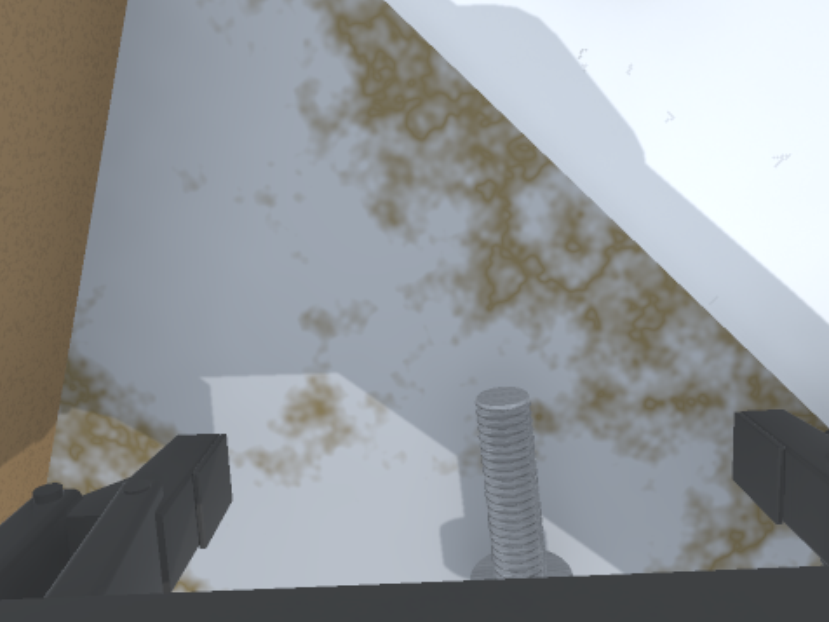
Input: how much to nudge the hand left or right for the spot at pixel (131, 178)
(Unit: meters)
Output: Left 0.076 m
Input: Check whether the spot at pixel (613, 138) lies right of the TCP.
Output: Yes
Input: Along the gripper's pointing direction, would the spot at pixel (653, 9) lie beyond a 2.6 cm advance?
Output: No
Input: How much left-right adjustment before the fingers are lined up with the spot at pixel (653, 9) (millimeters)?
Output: Right 36 mm
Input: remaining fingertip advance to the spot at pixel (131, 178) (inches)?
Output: Approximately 0.5 in
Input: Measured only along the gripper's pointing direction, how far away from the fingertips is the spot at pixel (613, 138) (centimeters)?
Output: Approximately 1.3 cm
